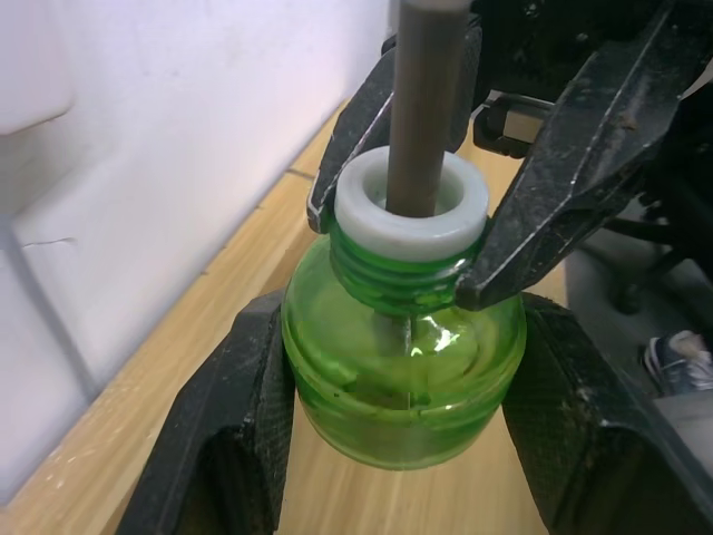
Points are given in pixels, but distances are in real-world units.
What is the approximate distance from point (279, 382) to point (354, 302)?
18 mm

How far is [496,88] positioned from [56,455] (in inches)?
11.85

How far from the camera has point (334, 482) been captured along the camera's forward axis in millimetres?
251

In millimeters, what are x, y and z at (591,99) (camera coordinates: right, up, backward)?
(38, 28, -72)

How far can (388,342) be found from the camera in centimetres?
6.5

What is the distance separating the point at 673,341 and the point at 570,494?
1.12m

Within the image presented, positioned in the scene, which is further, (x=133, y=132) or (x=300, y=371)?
(x=133, y=132)

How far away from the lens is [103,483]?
24.6 centimetres

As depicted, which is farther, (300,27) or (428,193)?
(300,27)

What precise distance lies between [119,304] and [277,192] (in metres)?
0.21

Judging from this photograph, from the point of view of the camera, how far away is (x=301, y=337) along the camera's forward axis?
0.07 meters

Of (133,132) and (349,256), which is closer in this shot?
(349,256)

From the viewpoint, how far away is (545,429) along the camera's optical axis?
68 mm

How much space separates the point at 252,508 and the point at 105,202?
256 mm

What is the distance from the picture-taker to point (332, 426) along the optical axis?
0.238 feet

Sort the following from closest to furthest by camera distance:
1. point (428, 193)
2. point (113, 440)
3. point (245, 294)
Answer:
point (428, 193)
point (113, 440)
point (245, 294)

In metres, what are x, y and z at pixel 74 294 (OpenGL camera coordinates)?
(-0.169, -0.017, -0.258)

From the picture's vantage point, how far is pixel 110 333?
29.8 centimetres

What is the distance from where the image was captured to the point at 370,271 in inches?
2.41

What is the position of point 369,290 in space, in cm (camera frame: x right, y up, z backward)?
(0.2, -0.3, -6.3)

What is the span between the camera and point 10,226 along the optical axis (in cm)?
20.9

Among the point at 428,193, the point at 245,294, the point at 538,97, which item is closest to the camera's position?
the point at 428,193

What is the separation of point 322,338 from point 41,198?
22.4 cm
